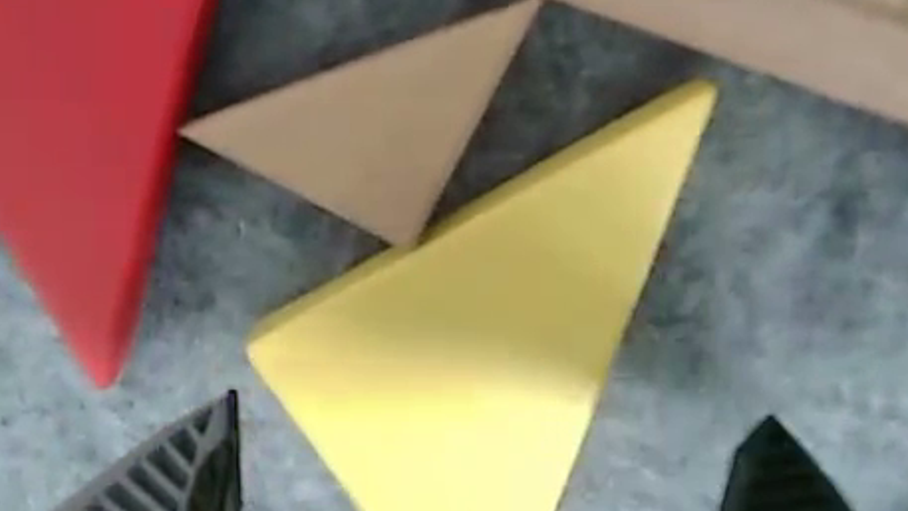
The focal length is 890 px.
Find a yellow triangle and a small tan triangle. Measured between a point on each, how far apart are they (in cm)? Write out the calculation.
Yellow triangle: pixel (479, 344), depth ≈ 13.0 cm
Small tan triangle: pixel (370, 136), depth ≈ 12.1 cm
Difference across the image ≈ 3.3 cm
Depth difference = 13.0 - 12.1 = 0.9 cm
Total distance = √(difference across the image² + depth difference²) = √(3.3² + 0.9²) = 3.4 cm
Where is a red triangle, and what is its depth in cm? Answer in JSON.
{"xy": [12, 36], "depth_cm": 12.0}
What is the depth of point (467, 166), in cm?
12.7
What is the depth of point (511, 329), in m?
0.128
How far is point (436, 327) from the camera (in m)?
0.130
